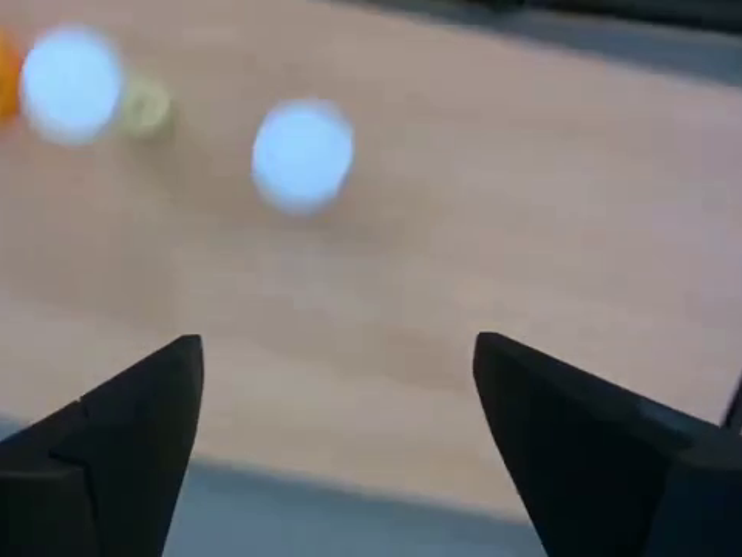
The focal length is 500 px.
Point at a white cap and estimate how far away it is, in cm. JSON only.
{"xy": [70, 71], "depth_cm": 13.1}
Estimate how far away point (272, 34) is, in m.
0.185
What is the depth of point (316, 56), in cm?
18.7
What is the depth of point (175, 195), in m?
0.199
